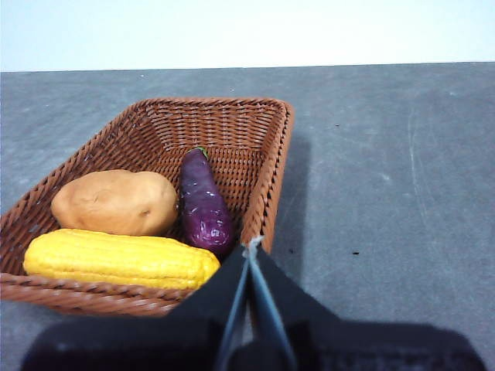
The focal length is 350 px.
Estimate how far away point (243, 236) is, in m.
0.252
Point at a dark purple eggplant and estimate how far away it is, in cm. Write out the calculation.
Position in the image: (206, 222)
Edges: (181, 211), (222, 198)
Size in the image = √((222 − 181)² + (211 − 198)²) = 43 px
Actual size ≈ 3.3 cm
Distance = focal length × actual size ÷ size in the image = 350 × 3.3 ÷ 43 = 26.9 cm
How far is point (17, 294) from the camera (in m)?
0.190
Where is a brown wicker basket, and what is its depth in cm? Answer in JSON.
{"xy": [243, 131], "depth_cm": 40.9}
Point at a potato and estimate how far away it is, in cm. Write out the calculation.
Position in the image: (112, 201)
Edges: (55, 196), (176, 206)
Size in the image = √((176 − 55)² + (206 − 196)²) = 121 px
Actual size ≈ 8.7 cm
Distance = focal length × actual size ÷ size in the image = 350 × 8.7 ÷ 121 = 25.2 cm
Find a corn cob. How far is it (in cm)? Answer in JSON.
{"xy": [74, 254], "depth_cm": 22.6}
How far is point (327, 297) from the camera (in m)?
0.254
